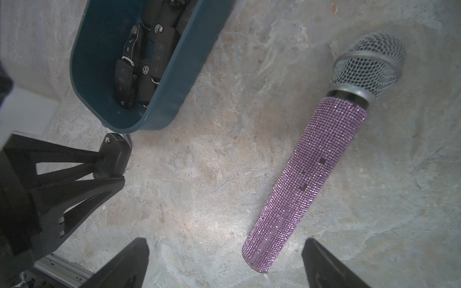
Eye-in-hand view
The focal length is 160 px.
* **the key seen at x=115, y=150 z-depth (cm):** 20.0
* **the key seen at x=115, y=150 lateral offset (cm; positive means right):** -13.7
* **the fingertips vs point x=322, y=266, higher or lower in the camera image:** higher
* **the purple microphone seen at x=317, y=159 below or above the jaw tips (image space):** above
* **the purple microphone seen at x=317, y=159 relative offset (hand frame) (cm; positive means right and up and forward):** 8.6, 1.3, 7.1
